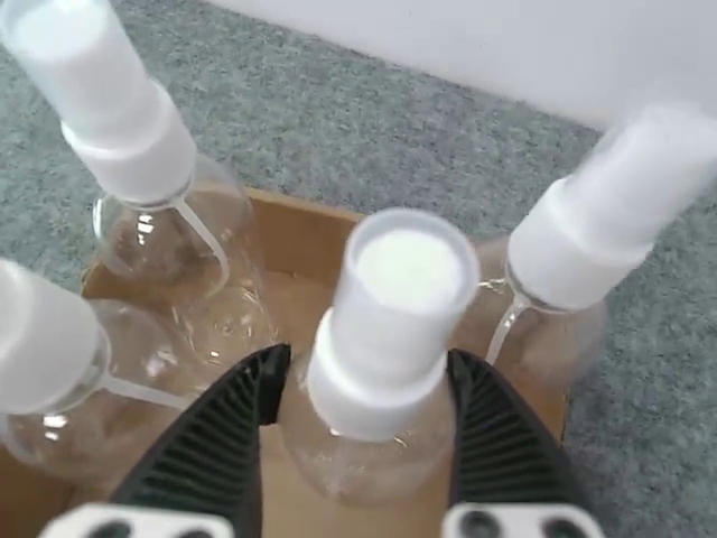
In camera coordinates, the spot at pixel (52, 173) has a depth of 25 cm.
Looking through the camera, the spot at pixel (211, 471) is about 9 cm away.
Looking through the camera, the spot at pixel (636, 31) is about 25 cm away.
